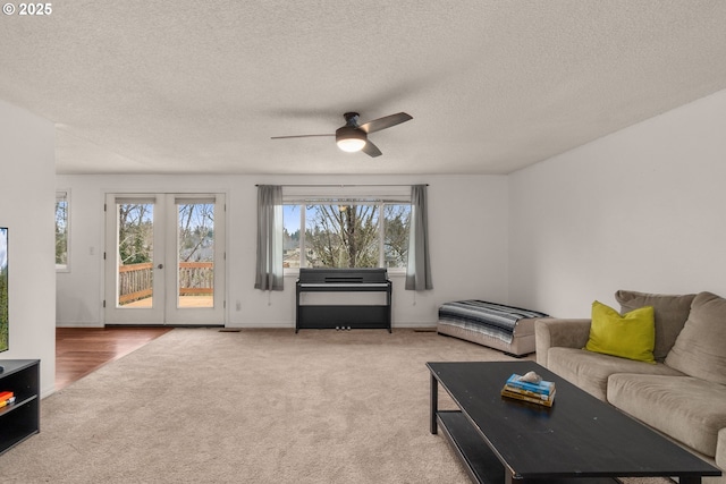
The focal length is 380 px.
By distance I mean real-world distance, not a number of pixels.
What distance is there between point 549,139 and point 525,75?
1.72m

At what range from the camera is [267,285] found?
5.68 metres

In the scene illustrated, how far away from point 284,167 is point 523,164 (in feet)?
10.6

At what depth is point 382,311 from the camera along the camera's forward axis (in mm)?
5727

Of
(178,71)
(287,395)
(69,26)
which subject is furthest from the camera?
(287,395)

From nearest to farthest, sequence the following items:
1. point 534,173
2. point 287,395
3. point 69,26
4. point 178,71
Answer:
1. point 69,26
2. point 178,71
3. point 287,395
4. point 534,173

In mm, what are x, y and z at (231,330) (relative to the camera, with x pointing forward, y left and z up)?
(5590, 1917, -1294)

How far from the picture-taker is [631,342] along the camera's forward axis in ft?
8.93

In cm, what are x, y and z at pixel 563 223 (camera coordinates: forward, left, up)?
(441, -231, 21)

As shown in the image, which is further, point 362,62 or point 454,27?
point 362,62

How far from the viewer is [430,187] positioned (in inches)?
231

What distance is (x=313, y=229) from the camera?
598 cm

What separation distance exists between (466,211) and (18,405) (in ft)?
17.6

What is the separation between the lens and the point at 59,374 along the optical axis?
12.1 ft

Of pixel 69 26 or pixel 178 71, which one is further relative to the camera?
pixel 178 71

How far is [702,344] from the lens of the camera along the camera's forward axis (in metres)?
2.39

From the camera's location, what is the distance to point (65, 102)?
278 centimetres

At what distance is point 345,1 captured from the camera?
5.33ft

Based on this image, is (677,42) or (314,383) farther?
(314,383)

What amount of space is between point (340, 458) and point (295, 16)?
233 cm

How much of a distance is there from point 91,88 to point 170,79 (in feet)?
2.05

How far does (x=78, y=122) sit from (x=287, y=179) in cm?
286

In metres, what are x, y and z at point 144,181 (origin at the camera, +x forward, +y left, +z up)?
(5.77, 3.30, 0.91)
